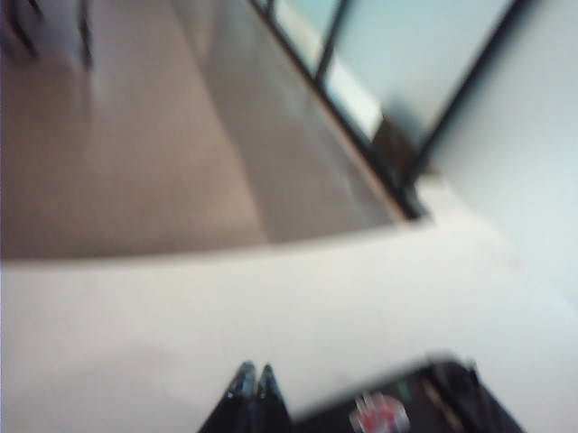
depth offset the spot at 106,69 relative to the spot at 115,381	1.52m
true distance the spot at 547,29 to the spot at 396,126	0.68m
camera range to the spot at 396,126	1.79m
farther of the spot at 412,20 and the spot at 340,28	the spot at 340,28
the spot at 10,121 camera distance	1.43m
